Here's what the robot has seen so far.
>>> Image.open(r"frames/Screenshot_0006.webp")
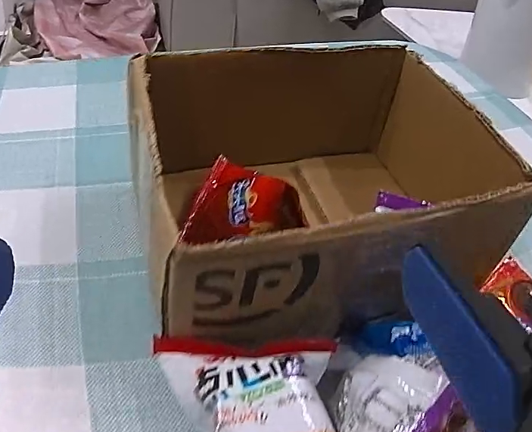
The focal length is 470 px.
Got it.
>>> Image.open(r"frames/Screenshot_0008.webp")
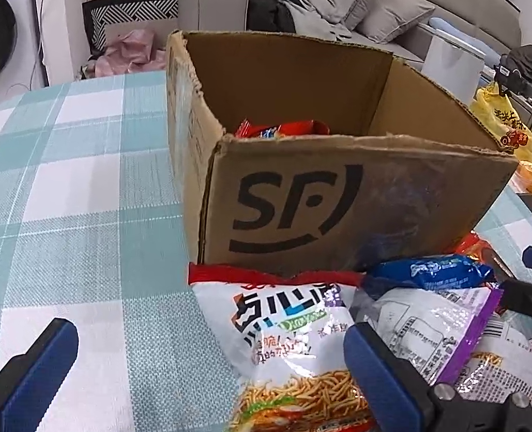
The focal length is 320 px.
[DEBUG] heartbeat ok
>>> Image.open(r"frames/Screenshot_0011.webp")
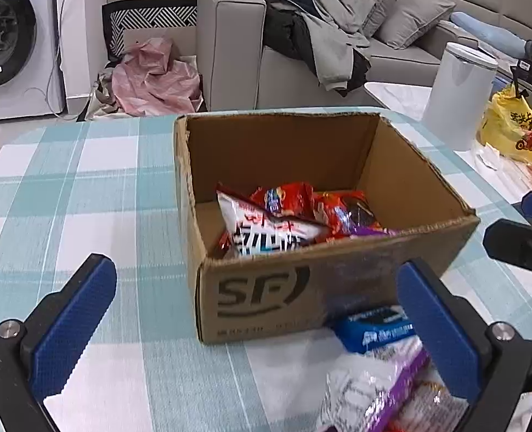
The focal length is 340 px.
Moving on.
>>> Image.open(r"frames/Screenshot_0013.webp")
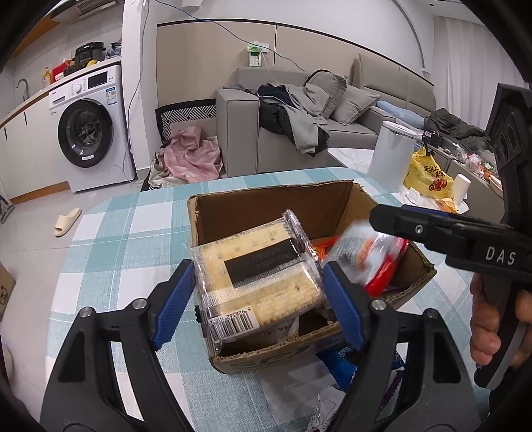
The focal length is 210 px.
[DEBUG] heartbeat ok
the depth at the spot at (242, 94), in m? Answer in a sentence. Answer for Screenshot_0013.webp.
It's 1.379 m away.

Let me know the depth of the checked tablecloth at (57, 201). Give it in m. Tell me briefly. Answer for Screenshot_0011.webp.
0.371 m from the camera.

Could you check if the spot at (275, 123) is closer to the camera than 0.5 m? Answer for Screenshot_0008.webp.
yes

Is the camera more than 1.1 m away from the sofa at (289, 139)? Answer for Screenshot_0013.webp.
yes

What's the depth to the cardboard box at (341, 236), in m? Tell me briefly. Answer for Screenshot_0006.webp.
Somewhere near 0.214 m.

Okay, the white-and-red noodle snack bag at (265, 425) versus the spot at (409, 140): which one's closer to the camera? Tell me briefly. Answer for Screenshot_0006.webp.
Closer: the white-and-red noodle snack bag at (265, 425)

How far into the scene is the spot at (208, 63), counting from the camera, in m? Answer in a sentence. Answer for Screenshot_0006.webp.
That's 0.324 m.

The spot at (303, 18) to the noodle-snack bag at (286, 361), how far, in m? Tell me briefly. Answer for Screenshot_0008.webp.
Roughly 1.549 m in a straight line.

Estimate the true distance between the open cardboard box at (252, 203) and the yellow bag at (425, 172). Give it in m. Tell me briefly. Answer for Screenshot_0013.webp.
Somewhere around 0.945 m.

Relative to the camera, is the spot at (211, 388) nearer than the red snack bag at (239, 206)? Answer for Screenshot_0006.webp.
yes

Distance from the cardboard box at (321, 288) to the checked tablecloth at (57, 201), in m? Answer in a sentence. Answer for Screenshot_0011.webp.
That's roughly 0.335 m.

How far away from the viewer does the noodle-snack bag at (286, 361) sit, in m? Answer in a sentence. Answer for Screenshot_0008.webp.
The noodle-snack bag at (286, 361) sits about 0.126 m away.

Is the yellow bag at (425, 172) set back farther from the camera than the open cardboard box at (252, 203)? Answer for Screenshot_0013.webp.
yes

